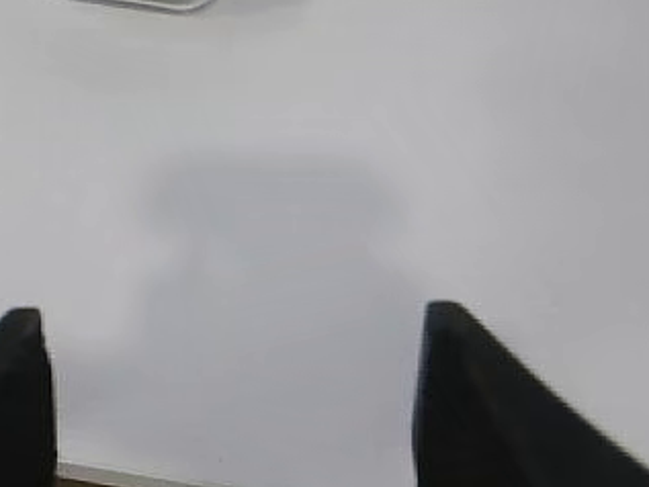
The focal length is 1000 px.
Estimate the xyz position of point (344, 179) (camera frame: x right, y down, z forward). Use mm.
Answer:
(8, -26, 411)

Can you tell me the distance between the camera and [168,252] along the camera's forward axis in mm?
379

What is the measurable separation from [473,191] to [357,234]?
56 mm

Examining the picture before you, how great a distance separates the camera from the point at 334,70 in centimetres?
43.9

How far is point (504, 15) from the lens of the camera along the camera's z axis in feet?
1.555

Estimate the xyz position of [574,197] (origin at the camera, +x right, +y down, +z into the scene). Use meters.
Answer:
(0.102, -0.020, 0.425)

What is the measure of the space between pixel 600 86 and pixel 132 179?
0.706 feet

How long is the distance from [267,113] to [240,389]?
4.91 inches

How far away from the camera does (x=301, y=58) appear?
44.1 cm

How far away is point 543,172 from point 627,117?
5.4cm

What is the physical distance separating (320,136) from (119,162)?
8.5 cm

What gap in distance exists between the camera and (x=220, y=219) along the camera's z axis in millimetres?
391

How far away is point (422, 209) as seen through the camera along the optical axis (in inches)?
16.12

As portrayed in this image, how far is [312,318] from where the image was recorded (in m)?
0.376

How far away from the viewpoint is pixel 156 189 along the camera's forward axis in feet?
1.289

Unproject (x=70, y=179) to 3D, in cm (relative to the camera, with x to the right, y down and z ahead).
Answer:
(-10.0, -2.5, 38.9)

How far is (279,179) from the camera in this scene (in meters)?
0.405

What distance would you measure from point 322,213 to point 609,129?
138 mm
